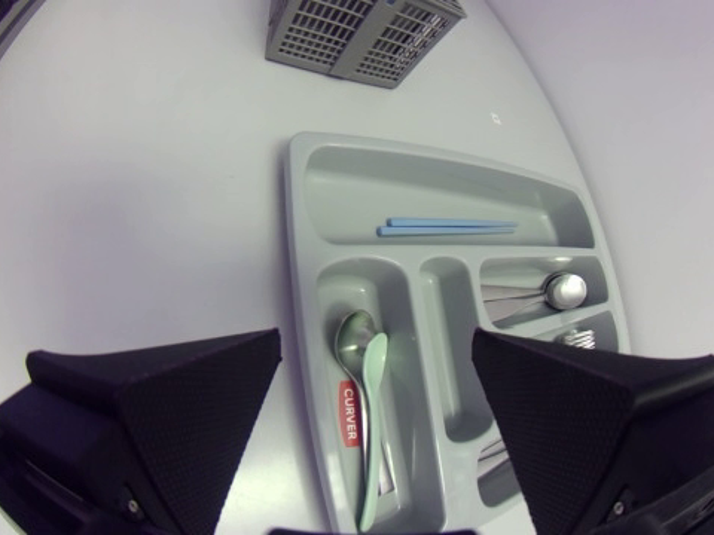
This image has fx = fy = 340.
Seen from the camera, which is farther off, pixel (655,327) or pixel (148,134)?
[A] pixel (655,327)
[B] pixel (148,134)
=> [A] pixel (655,327)
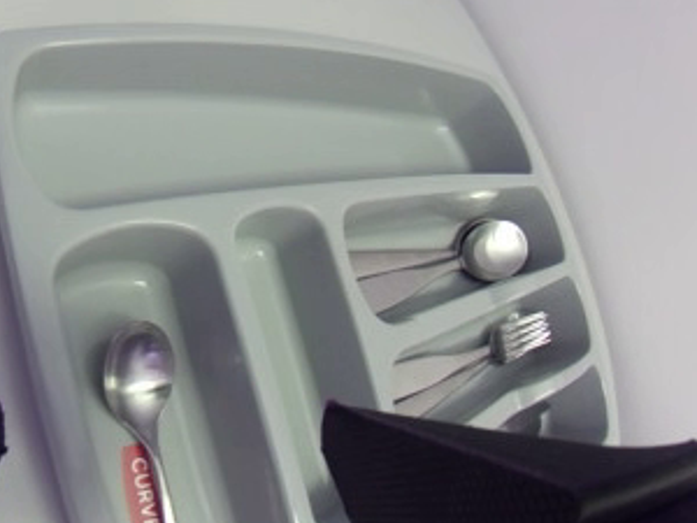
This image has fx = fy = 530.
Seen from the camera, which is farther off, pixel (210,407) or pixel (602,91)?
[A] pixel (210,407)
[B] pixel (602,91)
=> [B] pixel (602,91)
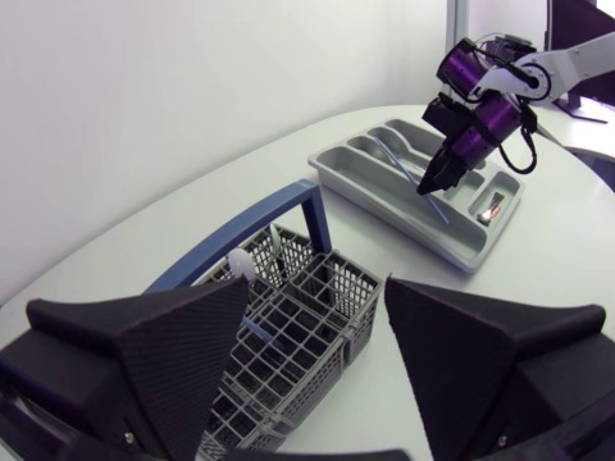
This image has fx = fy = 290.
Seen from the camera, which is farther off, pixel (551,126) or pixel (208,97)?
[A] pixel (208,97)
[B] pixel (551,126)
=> [B] pixel (551,126)
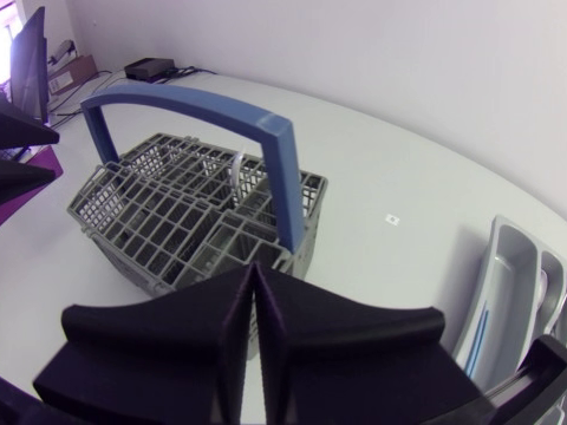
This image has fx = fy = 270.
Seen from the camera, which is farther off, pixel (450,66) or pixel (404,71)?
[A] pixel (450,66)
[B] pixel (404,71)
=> [B] pixel (404,71)
